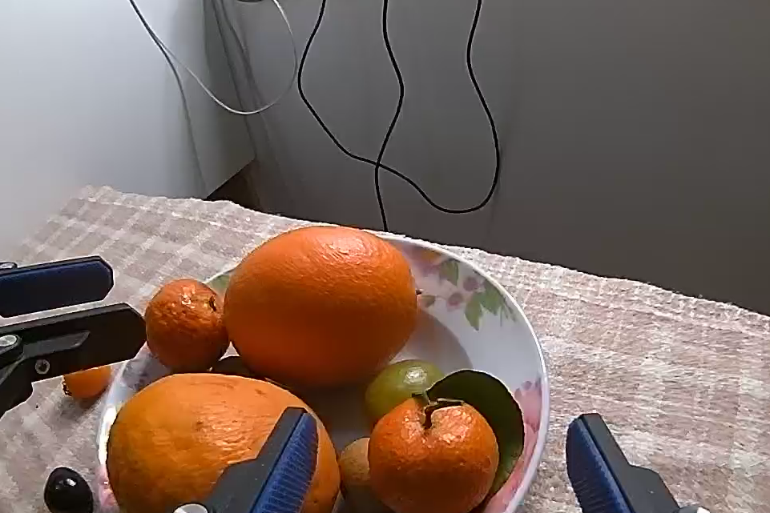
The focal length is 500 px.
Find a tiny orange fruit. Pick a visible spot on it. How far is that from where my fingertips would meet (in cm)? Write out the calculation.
Where the fingertips would meet: at (441, 429), depth ≈ 12.9 cm
Tiny orange fruit: at (432, 458), depth ≈ 12.4 cm
Ahead = object depth - fingertip depth = 12.4 - 12.9 = -0.5 cm
Right of the fingertips ≈ -0.2 cm
Down from the fingertips ≈ 0.6 cm
Straight-line distance = sqrt(ahead^2 + right^2 + down^2) = sqrt((-0.5)^2 + (-0.2)^2 + 0.6^2) = 0.8 cm
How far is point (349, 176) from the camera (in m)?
0.644
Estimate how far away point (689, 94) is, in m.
0.400
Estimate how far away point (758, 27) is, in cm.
32.5
